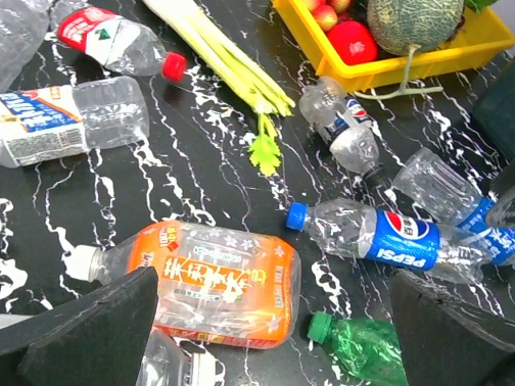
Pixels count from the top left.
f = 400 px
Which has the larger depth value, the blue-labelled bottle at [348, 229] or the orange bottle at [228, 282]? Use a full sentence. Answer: Of the blue-labelled bottle at [348, 229] and the orange bottle at [228, 282], the one sitting further away is the blue-labelled bottle.
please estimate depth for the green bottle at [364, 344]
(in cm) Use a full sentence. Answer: The distance from the camera to the green bottle at [364, 344] is 38.0 centimetres.
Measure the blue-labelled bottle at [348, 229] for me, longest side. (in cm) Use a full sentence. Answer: Physically, the blue-labelled bottle at [348, 229] is about 23.1 centimetres in length.
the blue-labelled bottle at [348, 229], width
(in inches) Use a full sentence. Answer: The blue-labelled bottle at [348, 229] is roughly 2.2 inches across.
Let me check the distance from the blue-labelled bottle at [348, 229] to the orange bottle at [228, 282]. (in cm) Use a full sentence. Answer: The orange bottle at [228, 282] lies at a distance from the blue-labelled bottle at [348, 229] of about 15.9 centimetres.
